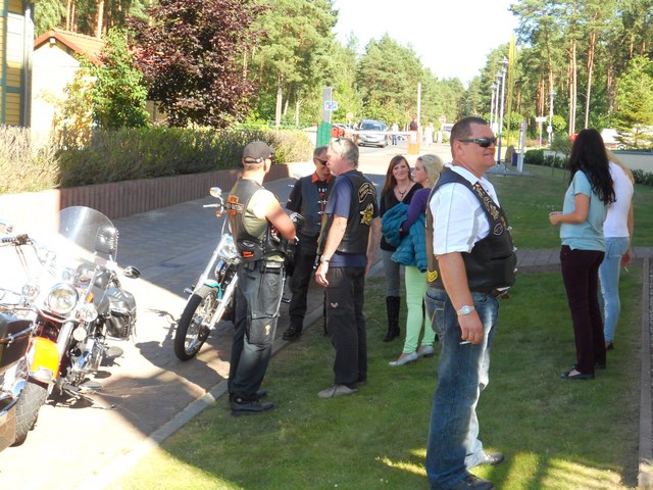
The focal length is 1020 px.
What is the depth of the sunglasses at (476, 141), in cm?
517.0
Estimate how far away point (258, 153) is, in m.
6.72
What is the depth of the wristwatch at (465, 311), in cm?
495.0
